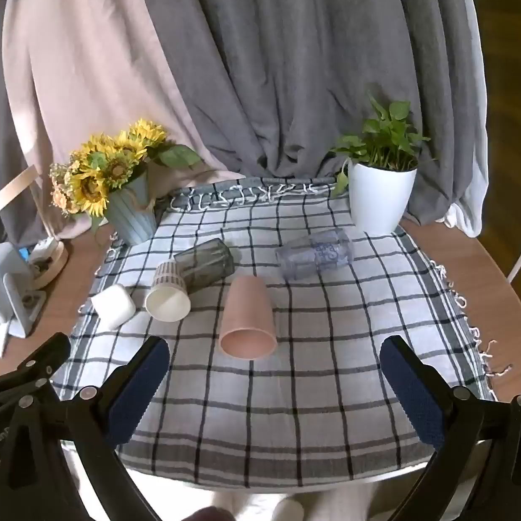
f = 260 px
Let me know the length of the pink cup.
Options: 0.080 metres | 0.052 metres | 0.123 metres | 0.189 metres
0.123 metres
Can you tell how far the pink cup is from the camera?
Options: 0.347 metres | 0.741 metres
0.347 metres
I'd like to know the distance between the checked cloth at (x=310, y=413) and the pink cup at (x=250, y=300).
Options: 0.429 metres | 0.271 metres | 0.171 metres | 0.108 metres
0.171 metres
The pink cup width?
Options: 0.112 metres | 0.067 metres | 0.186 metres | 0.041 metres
0.067 metres
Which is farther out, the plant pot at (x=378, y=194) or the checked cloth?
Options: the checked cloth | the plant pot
the plant pot
